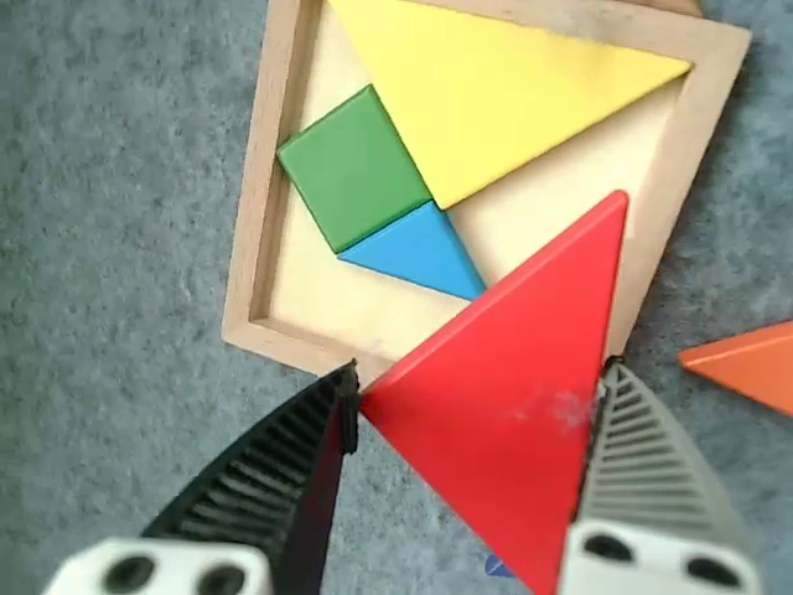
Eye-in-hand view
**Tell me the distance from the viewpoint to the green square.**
6.3 inches

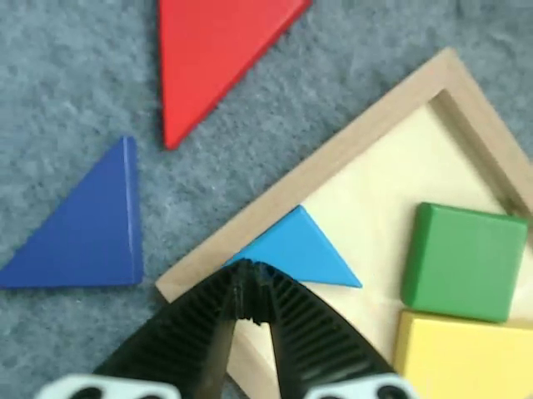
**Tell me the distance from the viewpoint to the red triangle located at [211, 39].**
4.6 inches

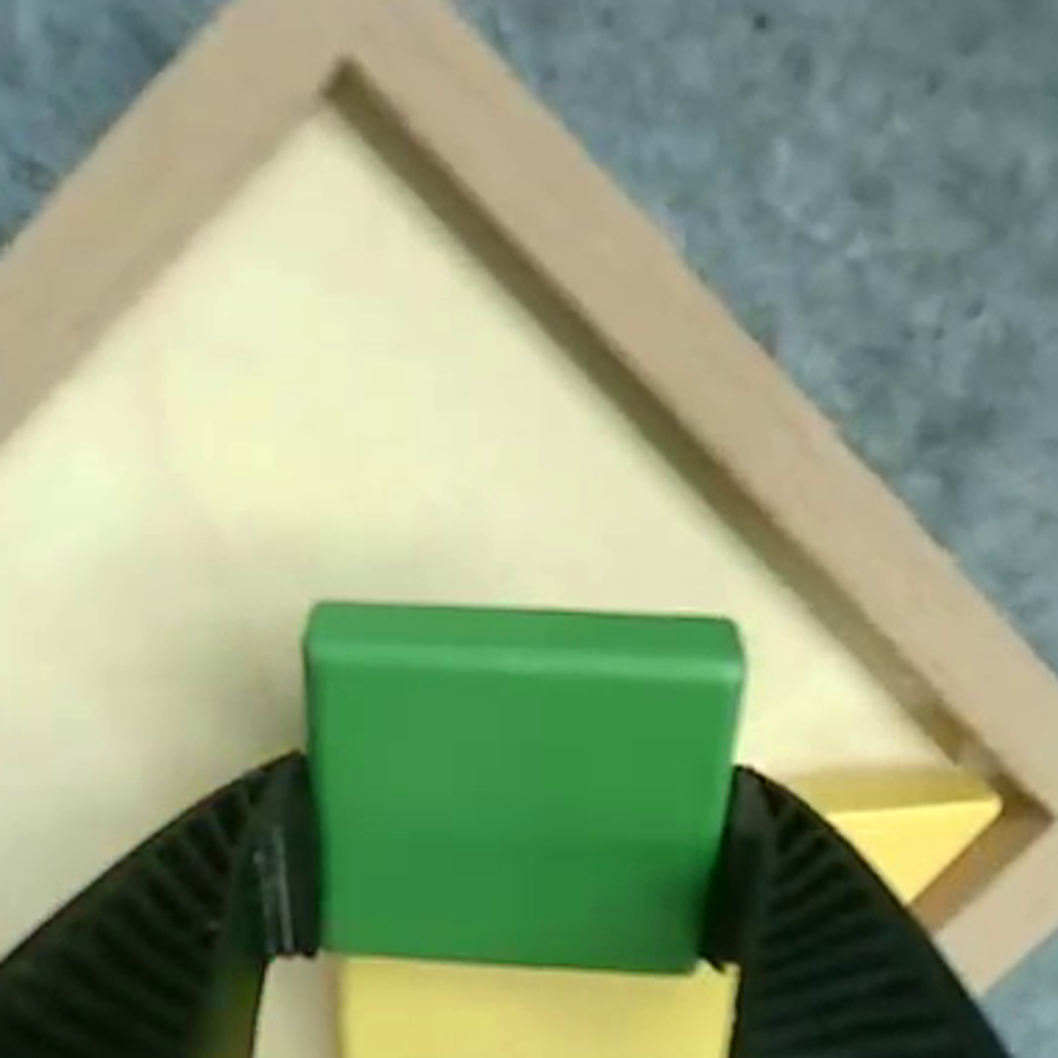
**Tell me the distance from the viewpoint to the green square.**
4.2 inches

